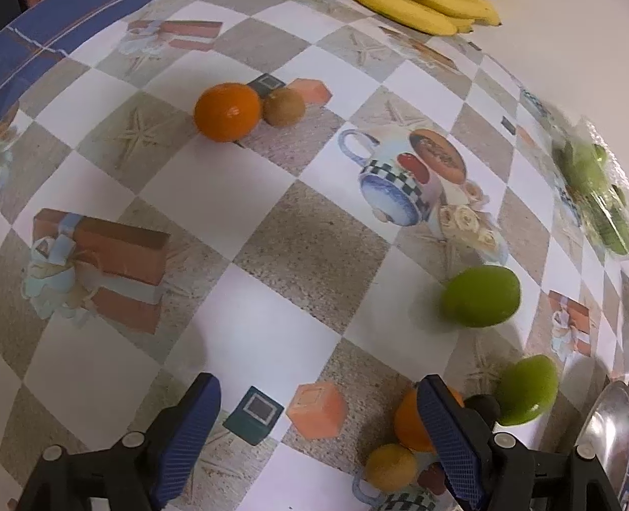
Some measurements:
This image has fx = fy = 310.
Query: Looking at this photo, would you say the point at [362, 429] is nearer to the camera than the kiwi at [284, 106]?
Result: Yes
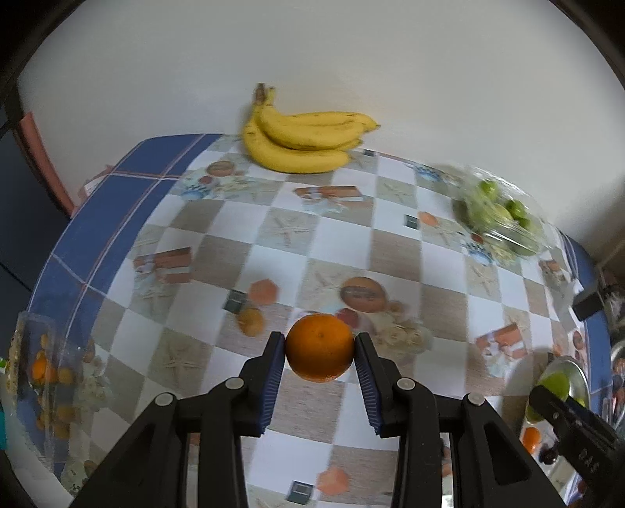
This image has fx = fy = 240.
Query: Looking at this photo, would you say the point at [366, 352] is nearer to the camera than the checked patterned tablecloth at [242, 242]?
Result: Yes
